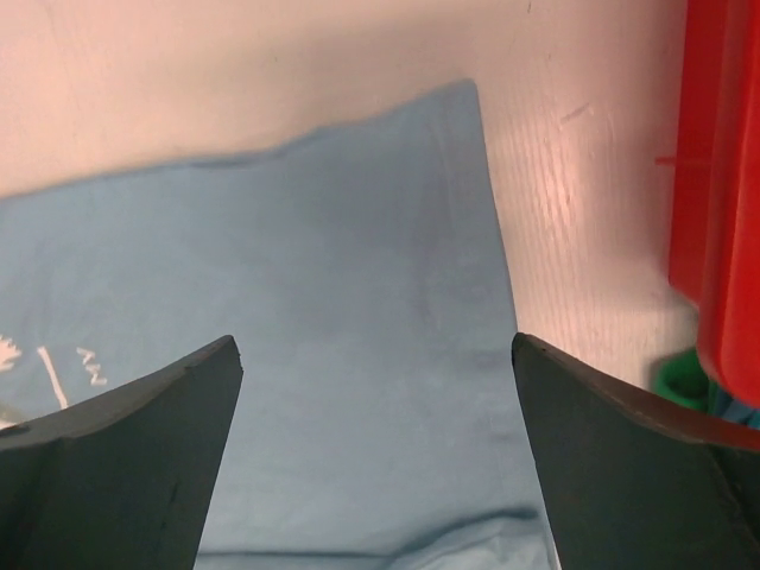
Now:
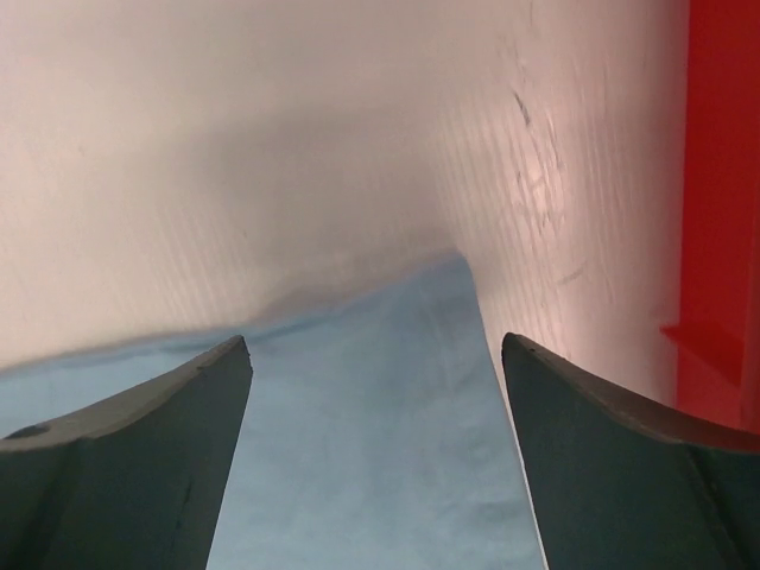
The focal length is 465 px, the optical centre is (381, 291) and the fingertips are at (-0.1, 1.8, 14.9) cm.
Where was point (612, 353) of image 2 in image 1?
[610, 194]
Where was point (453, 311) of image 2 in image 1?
[460, 146]
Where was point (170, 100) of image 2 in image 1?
out of view
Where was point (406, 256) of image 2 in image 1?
[420, 85]
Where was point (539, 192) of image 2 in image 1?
[547, 25]
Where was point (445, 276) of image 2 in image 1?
[456, 105]
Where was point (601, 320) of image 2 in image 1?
[601, 159]
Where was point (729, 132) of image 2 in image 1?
out of view
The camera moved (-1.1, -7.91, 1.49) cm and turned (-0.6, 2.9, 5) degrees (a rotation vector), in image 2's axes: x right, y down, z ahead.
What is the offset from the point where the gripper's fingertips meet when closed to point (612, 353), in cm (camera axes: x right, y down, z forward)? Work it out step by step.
In image 1: (610, 194)
Lens distortion: small
Without the rotation = (610, 194) rotated by (0.6, -2.9, -5) degrees = (573, 173)
Disparity in y = 173 - 353 = -180 px
Pixels from centre = 173 - 291 = -118 px
Depth = (focal length * move down - pixels from centre * move ahead) / disparity = (465 * (-7.91) - (-118) * 1.49) / (-180) = (-3678.15 - (-175.82)) / (-180) = -3502.33 / (-180) = 19.5 cm
Right of the camera = (x - centre x) * depth / focal length = (612 - 381) * 19.5 / 465 = 9.7 cm
Down from the camera = (y - centre y) * depth / focal length = (353 - 291) * 19.5 / 465 = 2.6 cm
Offset = (right, down, depth) - fingertips = (9.7, 2.6, 19.5) - (-0.1, 1.8, 14.9) = (9.8, 0.8, 4.6) cm
Between the fingers? no
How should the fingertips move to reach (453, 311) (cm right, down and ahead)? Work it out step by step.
In image 1: (460, 146)
Lens distortion: small
Without the rotation = (460, 146) rotated by (0.6, -2.9, -5) degrees = (423, 136)
Disparity in y = 136 - 311 = -175 px
Pixels from centre = 136 - 291 = -155 px
Depth = (focal length * move down - pixels from centre * move ahead) / disparity = (465 * (-7.91) - (-155) * 1.49) / (-175) = (-3678.15 - (-230.95)) / (-175) = -3447.2 / (-175) = 19.7 cm
Right of the camera = (x - centre x) * depth / focal length = (453 - 381) * 19.7 / 465 = 3.1 cm
Down from the camera = (y - centre y) * depth / focal length = (311 - 291) * 19.7 / 465 = 0.8 cm
Offset = (right, down, depth) - fingertips = (3.1, 0.8, 19.7) - (-0.1, 1.8, 14.9) = (3.2, -1.0, 4.8) cm
Between the fingers? no
